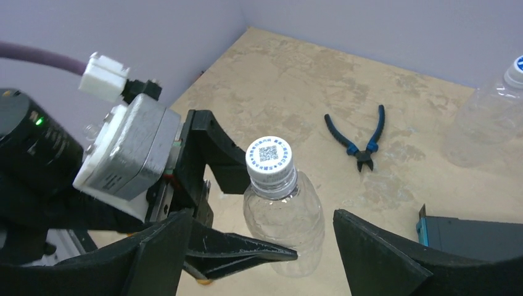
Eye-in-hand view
Prompt: Which horizontal direction does the pliers at [362, 155] take toward the white cap at [269, 161] in this image, right or left?
Response: left

Prompt: What depth direction, closer to the camera or farther from it, takes the pliers at [362, 155] to the white cap at [269, 161]?
Response: closer

Prompt: Is the white cap at [269, 161] thinner than 5 centimetres across?
Response: yes

